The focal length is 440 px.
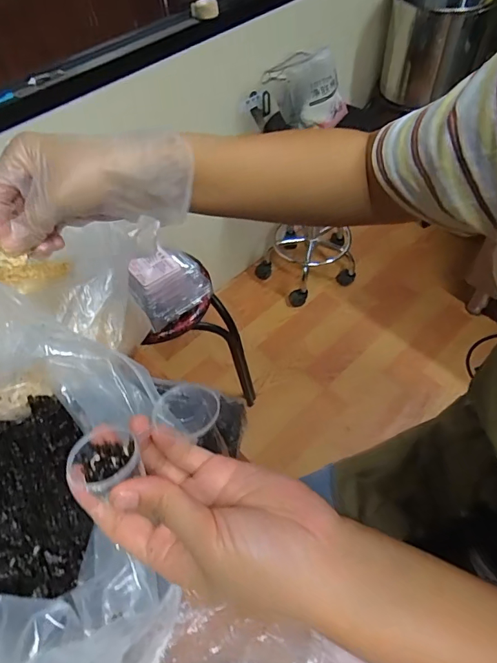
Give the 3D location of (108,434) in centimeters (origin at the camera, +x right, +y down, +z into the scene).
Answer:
(-8.1, 5.9, 25.4)

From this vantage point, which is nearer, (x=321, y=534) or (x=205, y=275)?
(x=321, y=534)

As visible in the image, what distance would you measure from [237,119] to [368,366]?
2.876 ft

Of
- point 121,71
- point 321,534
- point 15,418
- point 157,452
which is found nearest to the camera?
point 321,534

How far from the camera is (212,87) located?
3.878 ft

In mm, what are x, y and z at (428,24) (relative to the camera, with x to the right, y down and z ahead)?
(589, -1004, 1450)

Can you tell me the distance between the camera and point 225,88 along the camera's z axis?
1215mm

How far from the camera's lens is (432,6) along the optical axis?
144.9 cm

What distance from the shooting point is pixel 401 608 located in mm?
231

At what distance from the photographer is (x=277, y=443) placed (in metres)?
1.308

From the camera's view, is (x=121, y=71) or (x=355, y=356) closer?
(x=121, y=71)

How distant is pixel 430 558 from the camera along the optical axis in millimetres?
254

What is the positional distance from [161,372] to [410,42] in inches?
54.88

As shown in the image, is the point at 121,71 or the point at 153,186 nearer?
the point at 153,186

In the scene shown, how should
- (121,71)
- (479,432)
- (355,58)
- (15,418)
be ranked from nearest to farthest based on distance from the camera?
(15,418) → (479,432) → (121,71) → (355,58)

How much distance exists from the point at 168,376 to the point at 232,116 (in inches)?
31.57

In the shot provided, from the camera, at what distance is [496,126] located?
0.290m

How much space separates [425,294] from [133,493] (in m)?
1.608

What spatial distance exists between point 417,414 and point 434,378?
160 mm

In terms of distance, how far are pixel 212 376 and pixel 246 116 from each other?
798 millimetres

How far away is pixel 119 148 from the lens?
0.318 m

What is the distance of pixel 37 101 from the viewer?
863 mm

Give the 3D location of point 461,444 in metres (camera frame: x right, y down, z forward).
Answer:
(0.234, 0.124, 0.490)
